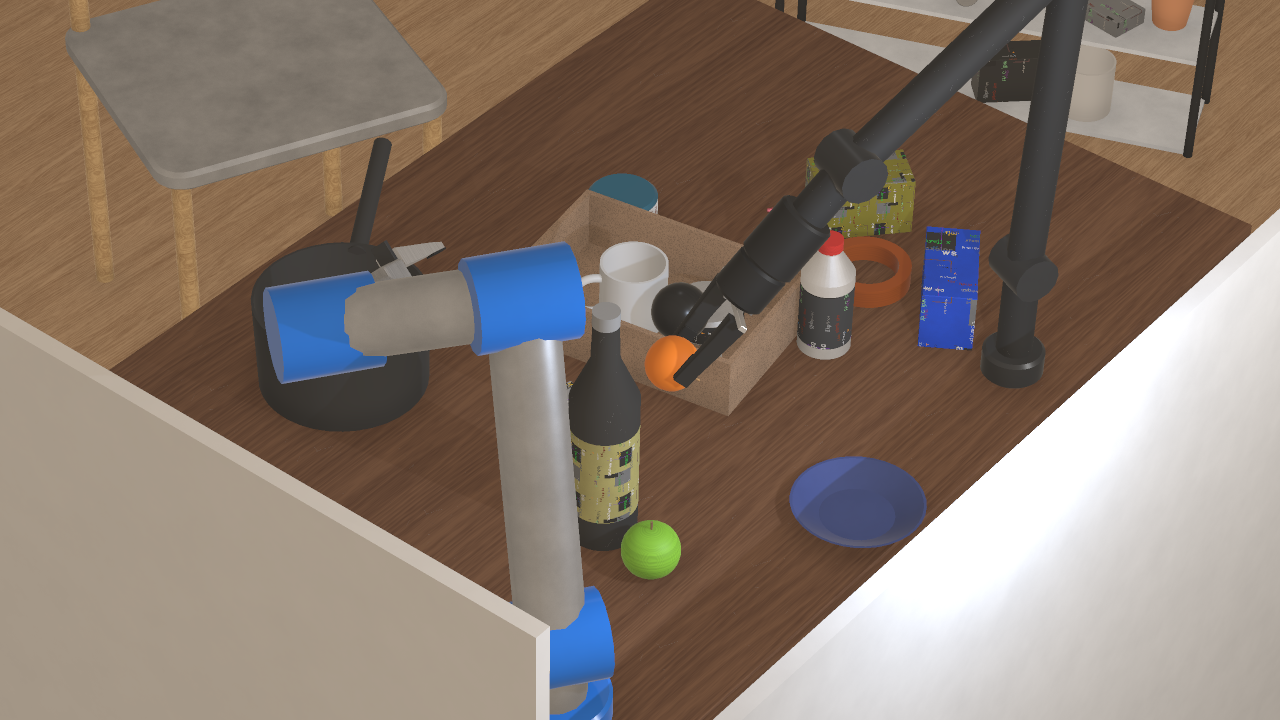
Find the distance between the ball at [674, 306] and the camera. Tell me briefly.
It's roughly 3.95 meters from the lens.
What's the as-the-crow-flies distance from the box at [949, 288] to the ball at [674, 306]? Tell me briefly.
0.32 meters or so.
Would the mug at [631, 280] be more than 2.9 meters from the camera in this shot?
yes
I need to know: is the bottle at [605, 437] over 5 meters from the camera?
no
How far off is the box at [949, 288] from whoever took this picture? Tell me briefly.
Approximately 4.00 meters.
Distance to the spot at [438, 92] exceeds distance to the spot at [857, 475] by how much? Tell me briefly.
Around 1.09 meters deeper.
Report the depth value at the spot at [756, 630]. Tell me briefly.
I'd say 3.67 meters.
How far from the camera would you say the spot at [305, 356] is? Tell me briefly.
3.37 meters or so.
